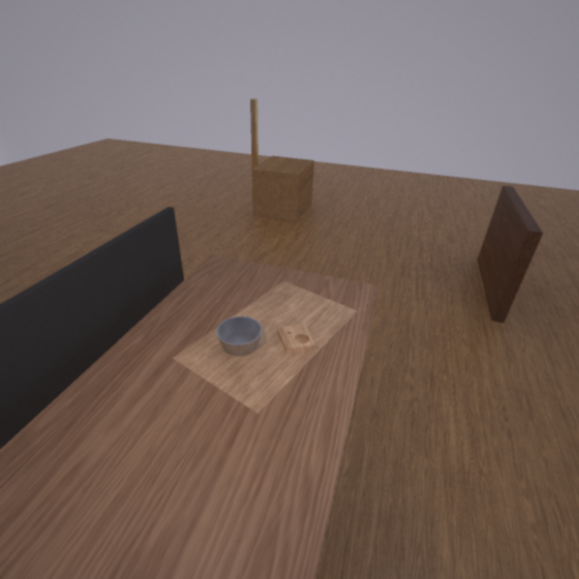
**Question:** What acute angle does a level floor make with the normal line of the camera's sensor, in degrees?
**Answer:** 33 degrees

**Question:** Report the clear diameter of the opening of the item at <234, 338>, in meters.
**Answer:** 0.09 m

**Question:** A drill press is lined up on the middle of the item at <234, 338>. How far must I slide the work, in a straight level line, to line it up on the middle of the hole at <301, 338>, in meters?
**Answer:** 0.14 m

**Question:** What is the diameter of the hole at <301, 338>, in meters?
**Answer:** 0.03 m

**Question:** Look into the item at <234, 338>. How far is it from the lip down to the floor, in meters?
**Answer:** 0.04 m

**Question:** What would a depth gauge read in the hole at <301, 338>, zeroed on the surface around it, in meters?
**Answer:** 0.01 m

